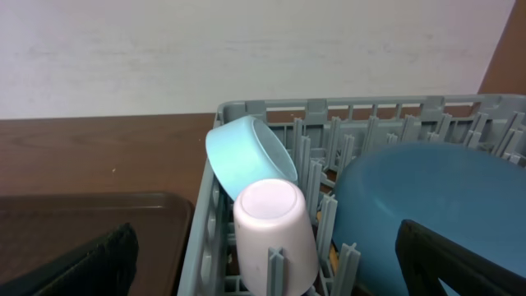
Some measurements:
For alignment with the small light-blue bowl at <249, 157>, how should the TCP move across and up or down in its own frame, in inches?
left 0.4 inches, down 1.6 inches
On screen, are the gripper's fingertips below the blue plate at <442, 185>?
yes
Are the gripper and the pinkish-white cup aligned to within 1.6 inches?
no
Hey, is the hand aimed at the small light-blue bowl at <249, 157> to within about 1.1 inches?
no
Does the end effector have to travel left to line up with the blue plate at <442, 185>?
no
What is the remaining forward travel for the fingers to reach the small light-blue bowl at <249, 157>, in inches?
roughly 6.0 inches
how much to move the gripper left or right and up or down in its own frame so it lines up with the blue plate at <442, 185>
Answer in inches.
right 6.0 inches, down 2.0 inches
